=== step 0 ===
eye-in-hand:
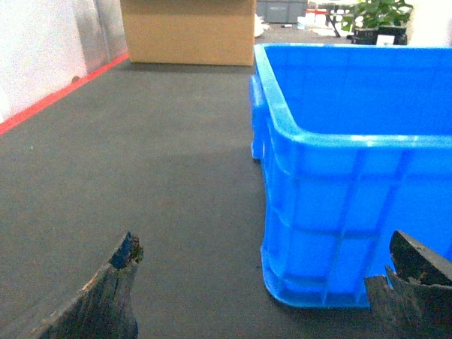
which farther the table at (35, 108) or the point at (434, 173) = table at (35, 108)
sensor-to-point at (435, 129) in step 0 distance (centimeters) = 50.0
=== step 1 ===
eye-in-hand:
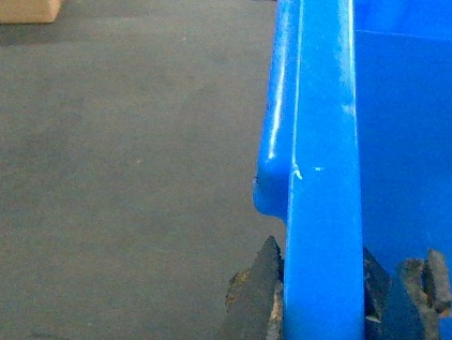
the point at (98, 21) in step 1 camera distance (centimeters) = 101.2
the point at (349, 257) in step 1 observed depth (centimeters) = 7.9
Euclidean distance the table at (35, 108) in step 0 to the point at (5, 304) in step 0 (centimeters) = 59.1
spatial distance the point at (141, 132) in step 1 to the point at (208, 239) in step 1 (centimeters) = 25.0
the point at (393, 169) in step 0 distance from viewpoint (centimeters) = 18.6
